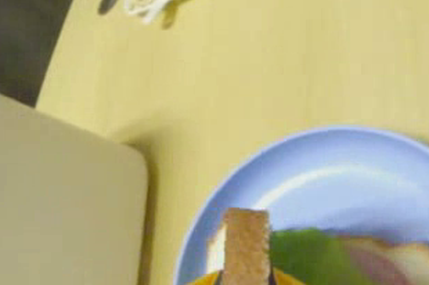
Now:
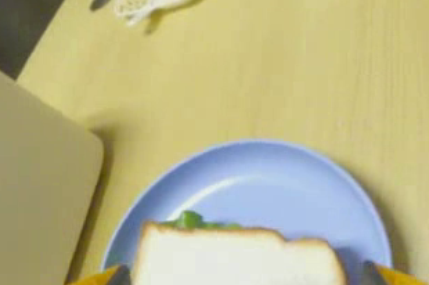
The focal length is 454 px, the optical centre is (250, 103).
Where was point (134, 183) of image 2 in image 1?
[190, 195]
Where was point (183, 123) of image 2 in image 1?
[230, 118]
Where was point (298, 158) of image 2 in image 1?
[376, 140]
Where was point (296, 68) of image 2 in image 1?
[344, 38]
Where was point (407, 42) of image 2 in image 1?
out of view
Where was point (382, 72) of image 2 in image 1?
out of view
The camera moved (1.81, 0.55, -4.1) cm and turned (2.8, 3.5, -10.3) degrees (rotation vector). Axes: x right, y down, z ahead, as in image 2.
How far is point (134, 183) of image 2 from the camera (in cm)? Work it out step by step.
In image 1: (190, 195)
Lens distortion: too large to triangulate
Estimated depth ≈ 38.2 cm
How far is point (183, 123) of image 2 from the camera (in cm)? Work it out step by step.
In image 1: (230, 118)
Lens distortion: small
With the camera's turn undone = (230, 118) rotated by (-2.8, -3.5, 10.3) degrees = (198, 134)
Parallax in x = 198 - 183 = 15 px
Pixels from centre = 198 - 250 = -52 px
Depth = (focal length * move right - pixels from centre * move ahead) / parallax = (454 * 1.81 - (-52) * (-4.1)) / 15 = (821.74 - 213.2) / 15 = 608.54 / 15 = 40.6 cm
